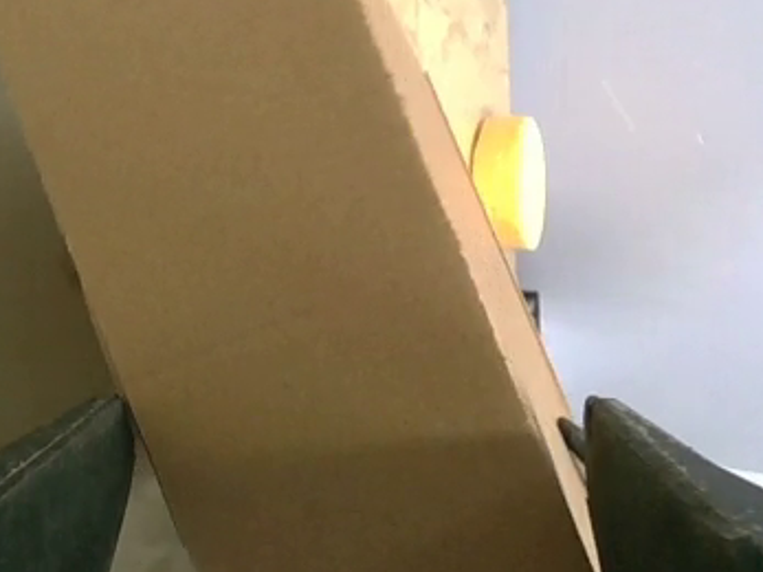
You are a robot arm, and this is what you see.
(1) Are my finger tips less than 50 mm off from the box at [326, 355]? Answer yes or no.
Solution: Yes
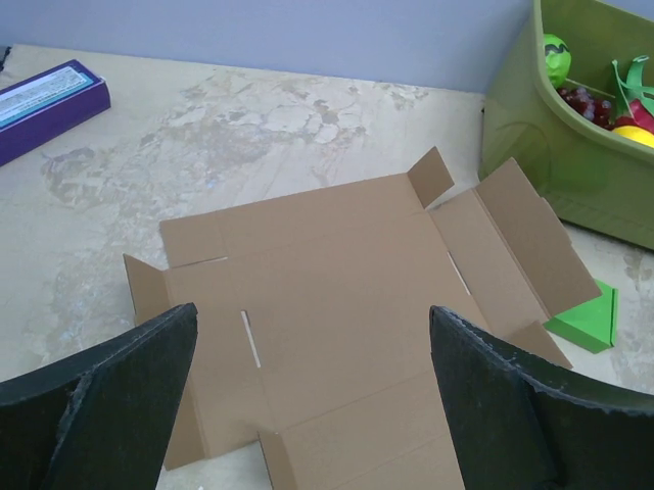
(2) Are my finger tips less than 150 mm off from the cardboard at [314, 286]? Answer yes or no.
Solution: No
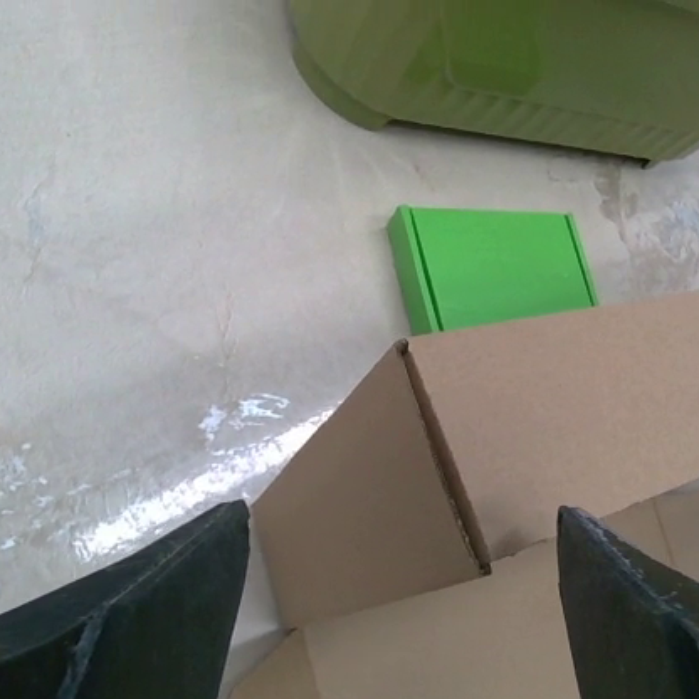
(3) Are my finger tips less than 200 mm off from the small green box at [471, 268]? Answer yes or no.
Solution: No
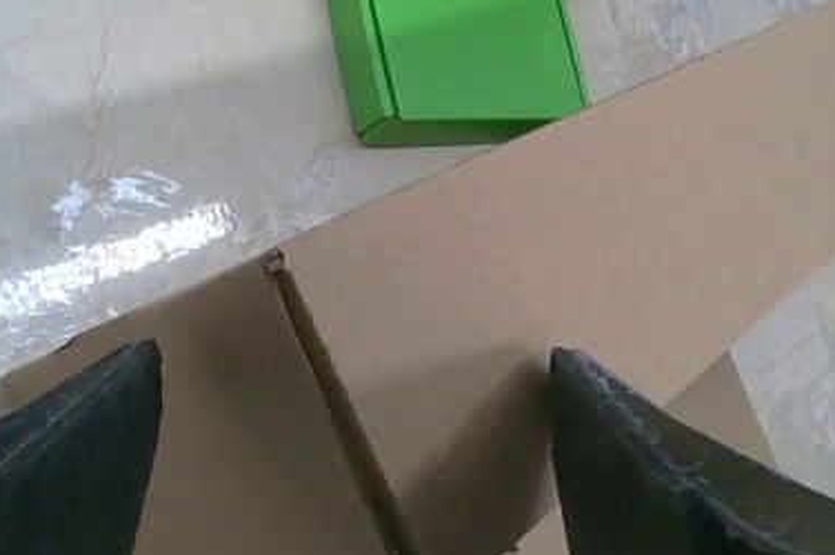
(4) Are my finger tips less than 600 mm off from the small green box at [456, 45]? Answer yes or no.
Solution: Yes
